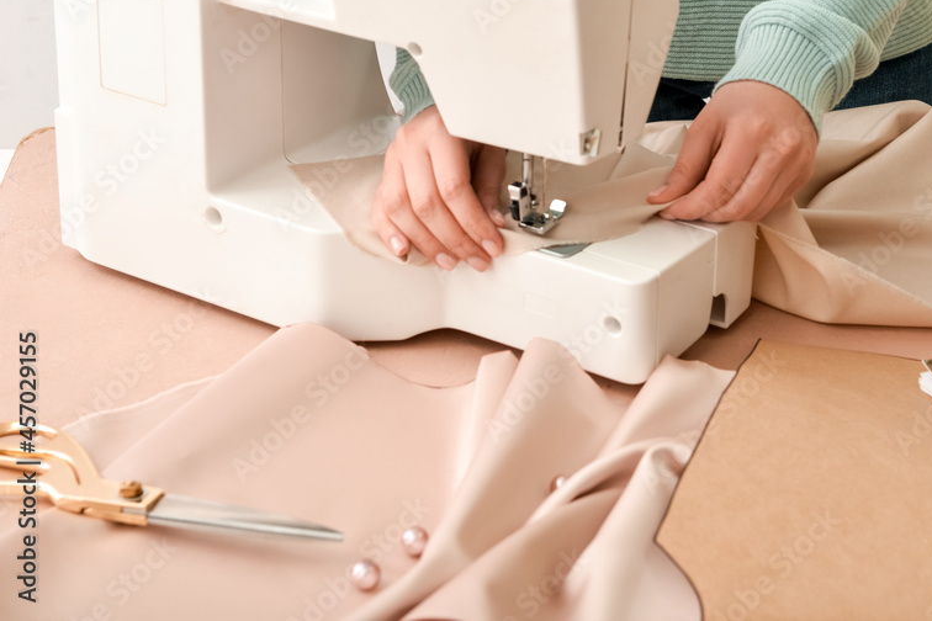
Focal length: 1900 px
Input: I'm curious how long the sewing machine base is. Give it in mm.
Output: The span of the sewing machine base along its longest direction is 392 mm.
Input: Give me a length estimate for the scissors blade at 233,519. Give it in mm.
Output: The span of the scissors blade at 233,519 along its longest direction is 94 mm.
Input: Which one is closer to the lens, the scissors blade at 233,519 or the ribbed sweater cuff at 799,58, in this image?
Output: In the comparison between the scissors blade at 233,519 and the ribbed sweater cuff at 799,58, the closer to the camera is the scissors blade.
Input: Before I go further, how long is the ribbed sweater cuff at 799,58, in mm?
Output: The length of the ribbed sweater cuff at 799,58 is about 83 mm.
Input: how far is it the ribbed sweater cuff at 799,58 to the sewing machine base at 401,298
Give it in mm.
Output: Measured point to point, the ribbed sweater cuff at 799,58 and the sewing machine base at 401,298 are 273 mm apart.
